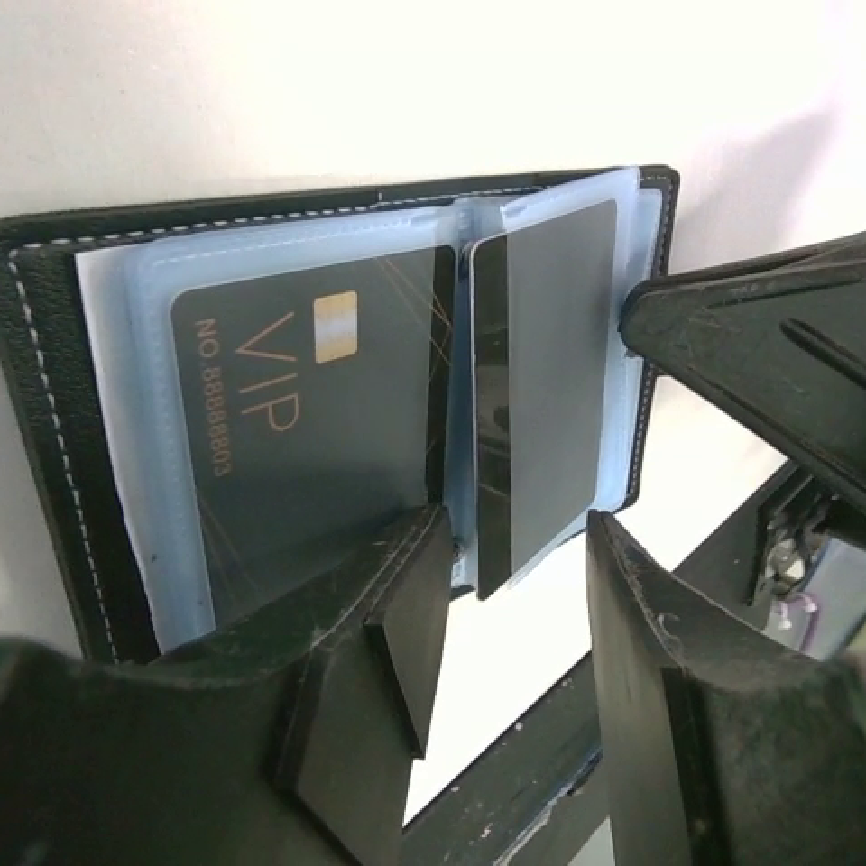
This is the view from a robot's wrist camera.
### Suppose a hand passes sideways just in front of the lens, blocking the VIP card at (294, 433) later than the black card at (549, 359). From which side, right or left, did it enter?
right

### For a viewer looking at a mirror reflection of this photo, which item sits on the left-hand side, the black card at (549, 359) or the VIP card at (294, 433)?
the black card

